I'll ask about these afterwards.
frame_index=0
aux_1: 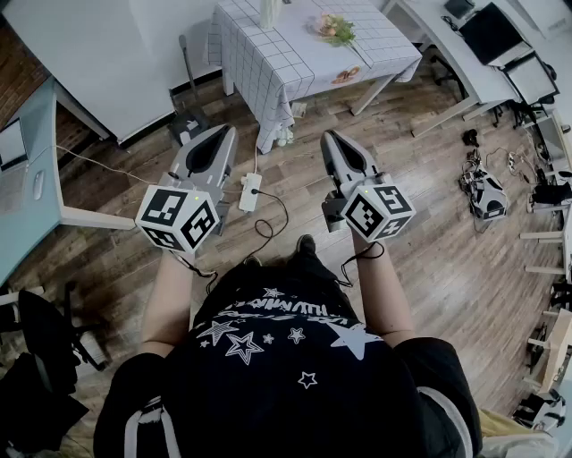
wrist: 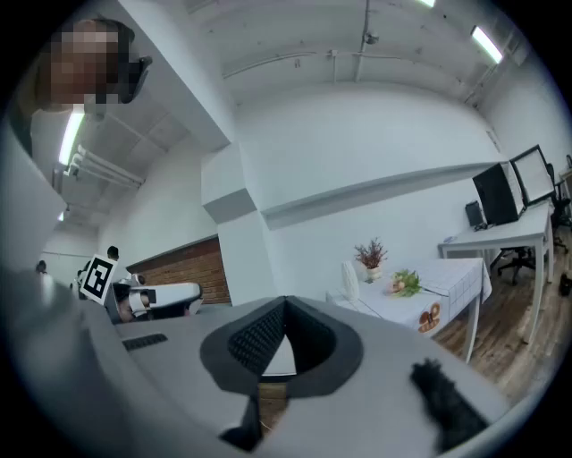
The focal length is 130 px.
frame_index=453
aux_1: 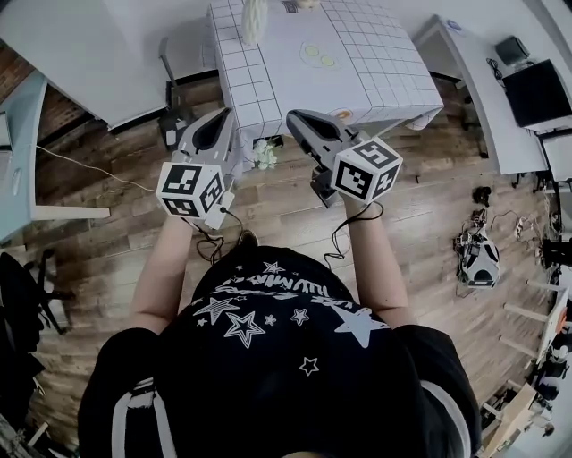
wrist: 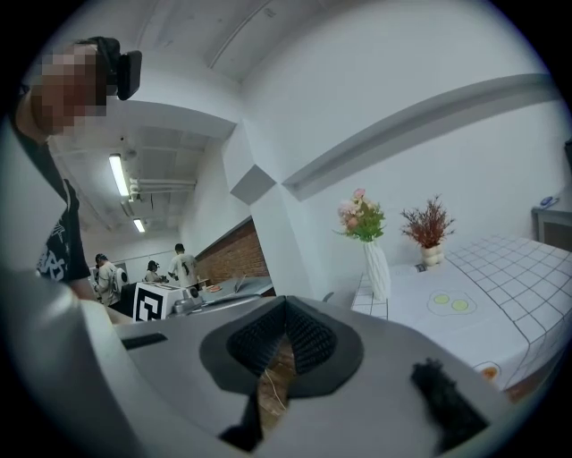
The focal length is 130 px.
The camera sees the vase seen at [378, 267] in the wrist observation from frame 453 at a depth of 37.3 cm.
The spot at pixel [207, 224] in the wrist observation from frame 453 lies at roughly 210.7 cm from the camera.
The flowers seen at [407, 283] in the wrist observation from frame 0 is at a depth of 45.3 cm.
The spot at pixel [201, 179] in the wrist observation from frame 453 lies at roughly 211.5 cm from the camera.
